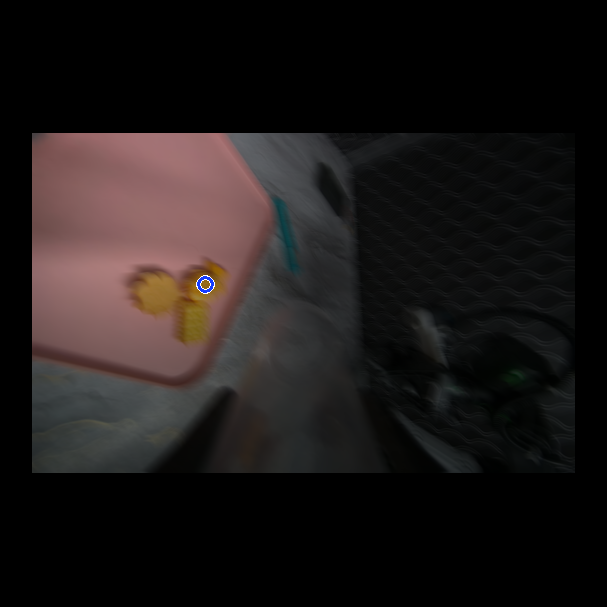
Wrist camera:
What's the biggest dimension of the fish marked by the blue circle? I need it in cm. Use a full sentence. The longest measurement of the fish marked by the blue circle is around 5.6 centimetres.
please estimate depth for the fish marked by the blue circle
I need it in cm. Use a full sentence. From the viewpoint of this photo, the fish marked by the blue circle is 23.9 centimetres away.
